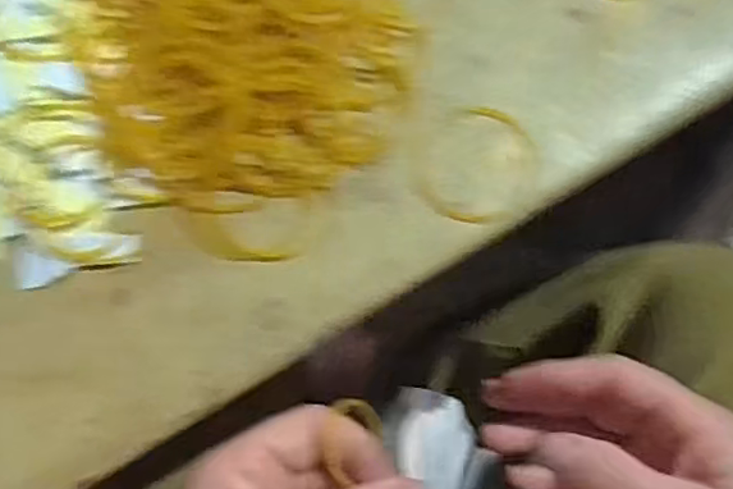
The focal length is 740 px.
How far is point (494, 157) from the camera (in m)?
0.298
